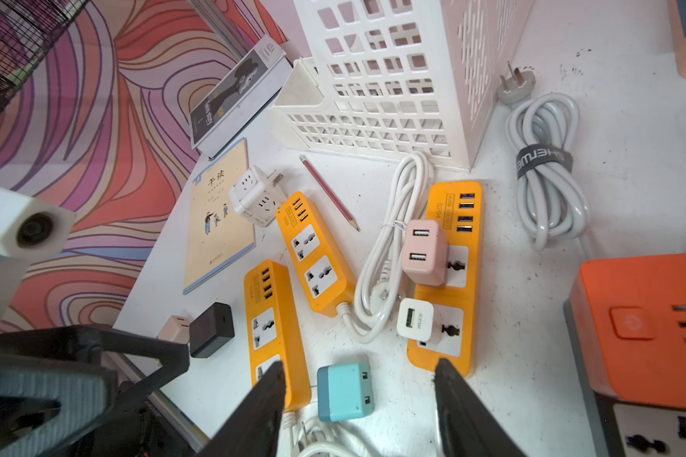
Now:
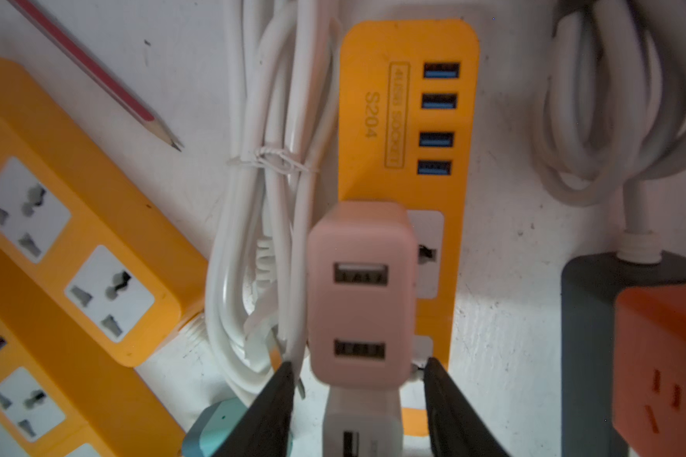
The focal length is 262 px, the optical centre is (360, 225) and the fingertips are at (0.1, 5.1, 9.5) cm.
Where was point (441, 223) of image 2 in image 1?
[467, 252]
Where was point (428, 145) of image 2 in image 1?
[461, 221]
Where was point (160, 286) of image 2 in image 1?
[341, 273]
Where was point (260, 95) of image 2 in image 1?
[399, 203]
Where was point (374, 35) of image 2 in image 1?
[441, 186]
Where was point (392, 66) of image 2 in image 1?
[447, 195]
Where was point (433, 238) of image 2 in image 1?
[463, 258]
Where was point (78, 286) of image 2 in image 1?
[309, 272]
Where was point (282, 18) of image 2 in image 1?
[411, 182]
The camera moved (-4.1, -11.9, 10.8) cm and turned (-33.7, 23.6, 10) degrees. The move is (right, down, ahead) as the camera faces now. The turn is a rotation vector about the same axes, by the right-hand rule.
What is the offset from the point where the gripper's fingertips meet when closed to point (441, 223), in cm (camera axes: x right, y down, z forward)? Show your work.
Match in image 1: (467, 252)
Lens distortion: small
With the camera's turn undone = (467, 252) rotated by (33.7, -23.6, -10) degrees = (346, 78)
Parallax in y = 78 - 223 = -145 px
Pixels from centre = 78 - 225 = -147 px
Depth = (focal length · move down - pixels from centre · move ahead) / parallax = (262 · (-11.9) - (-147) · 10.8) / (-145) = (-3117.8 - (-1587.6)) / (-145) = -1530.2 / (-145) = 10.6 cm
Right of the camera = (x - centre x) · depth / focal length = (441 - 360) · 10.6 / 262 = 3.3 cm
Down from the camera = (y - centre y) · depth / focal length = (223 - 225) · 10.6 / 262 = -0.1 cm
Offset = (right, down, depth) - fingertips = (3.3, -0.1, 10.6) - (0.1, 5.1, 9.5) = (3.2, -5.2, 1.1) cm
Between the fingers? no
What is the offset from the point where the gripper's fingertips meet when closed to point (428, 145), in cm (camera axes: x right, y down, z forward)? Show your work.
Match in image 1: (461, 221)
Lens distortion: small
With the camera's turn undone = (461, 221) rotated by (33.7, -23.6, -10) degrees = (337, 38)
Parallax in y = 38 - 145 = -107 px
Pixels from centre = 38 - 225 = -187 px
Depth = (focal length · move down - pixels from centre · move ahead) / parallax = (262 · (-11.9) - (-187) · 10.8) / (-107) = (-3117.8 - (-2019.6)) / (-107) = -1098.2 / (-107) = 10.3 cm
Right of the camera ≈ 2.7 cm
Down from the camera ≈ -2.9 cm
Offset = (right, down, depth) - fingertips = (2.7, -2.9, 10.3) - (0.1, 5.1, 9.5) = (2.6, -8.0, 0.8) cm
Between the fingers? no
